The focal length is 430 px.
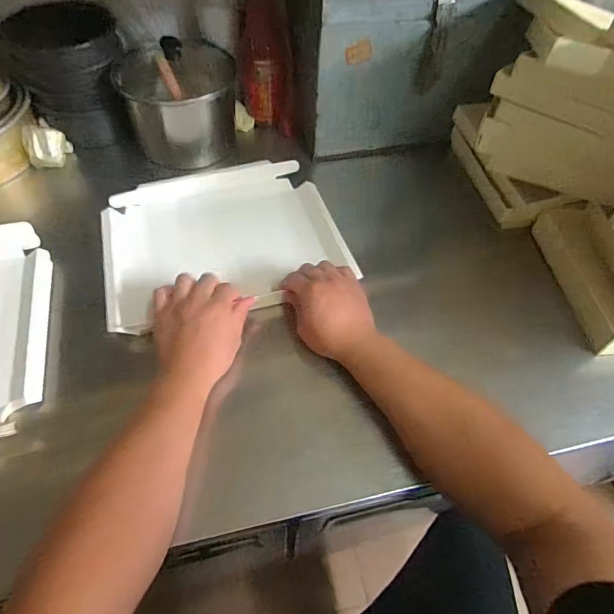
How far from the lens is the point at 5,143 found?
2.241 feet

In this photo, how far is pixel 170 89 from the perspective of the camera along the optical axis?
0.723 m

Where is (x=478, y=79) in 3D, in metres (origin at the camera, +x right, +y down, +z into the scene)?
(0.272, -0.360, 0.686)

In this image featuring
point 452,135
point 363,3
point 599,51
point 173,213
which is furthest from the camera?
point 452,135

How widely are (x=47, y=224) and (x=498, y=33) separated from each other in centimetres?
79.6

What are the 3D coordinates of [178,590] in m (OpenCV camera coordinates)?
(-0.294, 0.650, 0.993)

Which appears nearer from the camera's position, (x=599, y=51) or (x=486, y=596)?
(x=599, y=51)

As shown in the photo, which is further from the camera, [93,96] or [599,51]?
[93,96]

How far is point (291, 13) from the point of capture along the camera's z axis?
28.08 inches

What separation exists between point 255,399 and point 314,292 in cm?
14.4

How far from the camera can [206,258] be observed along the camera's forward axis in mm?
641

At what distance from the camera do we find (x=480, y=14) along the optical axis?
61.4cm

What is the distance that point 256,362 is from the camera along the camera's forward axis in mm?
548

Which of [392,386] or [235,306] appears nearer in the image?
[392,386]

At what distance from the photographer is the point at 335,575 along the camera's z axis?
1.044 m

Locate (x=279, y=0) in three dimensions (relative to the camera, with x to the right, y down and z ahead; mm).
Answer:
(-44, -488, 690)

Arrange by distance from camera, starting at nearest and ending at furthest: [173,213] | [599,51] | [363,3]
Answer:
[599,51] < [363,3] < [173,213]

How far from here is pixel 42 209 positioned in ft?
2.472

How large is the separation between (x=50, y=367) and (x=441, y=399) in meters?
0.446

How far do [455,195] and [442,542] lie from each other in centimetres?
60.2

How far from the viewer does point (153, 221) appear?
2.116ft

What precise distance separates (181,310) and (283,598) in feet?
2.930

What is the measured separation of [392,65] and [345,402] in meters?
0.504
